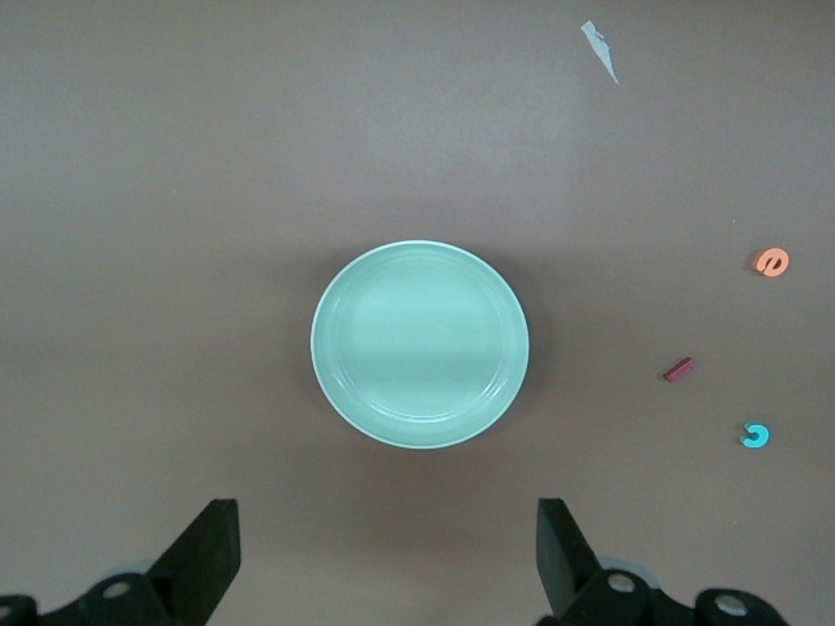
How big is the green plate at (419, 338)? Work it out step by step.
Physical size ≈ 19.6 cm
Edge pixels: (311, 344), (527, 344)
Size in the image = 527 - 311 = 216 px
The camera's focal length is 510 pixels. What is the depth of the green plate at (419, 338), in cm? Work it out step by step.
Distance = focal length · physical size / size in the image = 510 · 19.6 / 216 = 46.3 cm
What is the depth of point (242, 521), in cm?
54.3
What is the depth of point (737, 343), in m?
0.47
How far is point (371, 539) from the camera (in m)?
0.54
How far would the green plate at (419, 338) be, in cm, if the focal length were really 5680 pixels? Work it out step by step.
Distance = focal length · physical size / size in the image = 5680 · 19.6 / 216 = 515.4 cm
